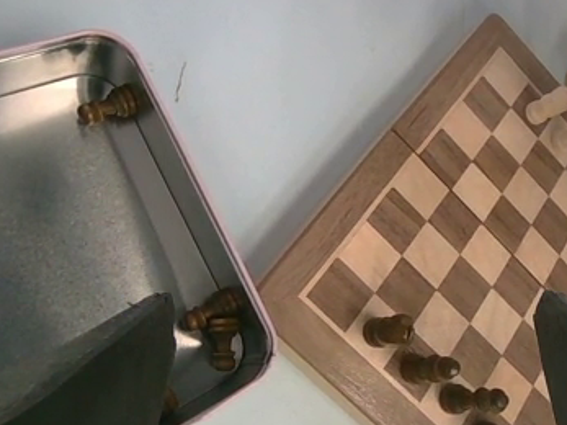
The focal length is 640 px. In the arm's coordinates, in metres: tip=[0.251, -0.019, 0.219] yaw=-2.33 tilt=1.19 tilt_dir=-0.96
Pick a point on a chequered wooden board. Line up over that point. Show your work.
Chequered wooden board: at (463, 216)
Going straight down, the gripper lands at: (177, 345)
Gap right in the picture ~ 0.167 m
Gap up in the picture ~ 0.083 m
Picture right, in the arm's axes = (cos(yaw), sin(yaw)) = (cos(-2.33), sin(-2.33)) = (-0.688, -0.725)
Picture up, in the arm's axes = (-sin(yaw), cos(yaw)) = (0.725, -0.688)
Move = gap right * picture right + gap up * picture up = 0.167 * (-0.688, -0.725) + 0.083 * (0.725, -0.688) = (-0.055, -0.178) m
New position = tip + move = (0.251, -0.019) + (-0.055, -0.178) = (0.196, -0.197) m
Length of the move = sqrt((-0.055)**2 + (-0.178)**2) = 0.186 m
Lined up before moving (within 0.02 m)? 0.186 >= 0.02, so no
